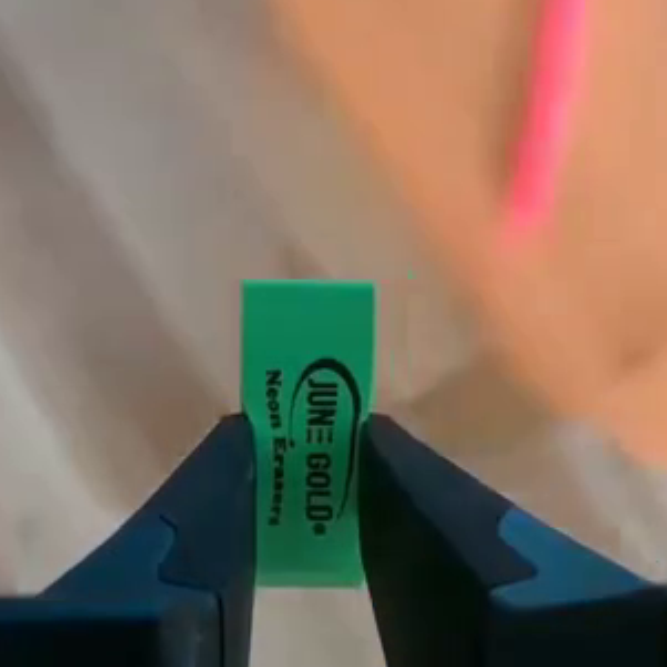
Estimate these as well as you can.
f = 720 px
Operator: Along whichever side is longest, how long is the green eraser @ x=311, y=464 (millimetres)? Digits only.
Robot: 43
